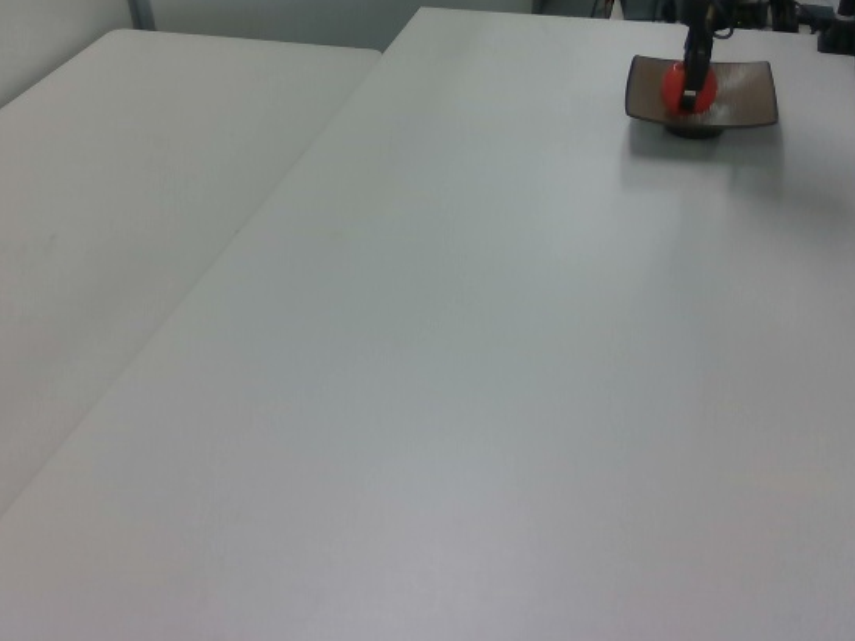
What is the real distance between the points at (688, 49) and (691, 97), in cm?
6.9
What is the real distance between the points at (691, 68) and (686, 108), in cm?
8.4
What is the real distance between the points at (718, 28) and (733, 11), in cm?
3.0
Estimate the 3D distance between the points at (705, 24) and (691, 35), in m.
0.061
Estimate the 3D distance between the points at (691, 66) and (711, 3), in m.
0.089
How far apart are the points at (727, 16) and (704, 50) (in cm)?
5.4
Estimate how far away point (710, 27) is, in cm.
132.2
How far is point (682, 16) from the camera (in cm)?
134.4
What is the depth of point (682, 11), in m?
1.342
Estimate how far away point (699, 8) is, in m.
1.312
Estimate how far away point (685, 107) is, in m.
1.395
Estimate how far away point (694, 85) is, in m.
1.352
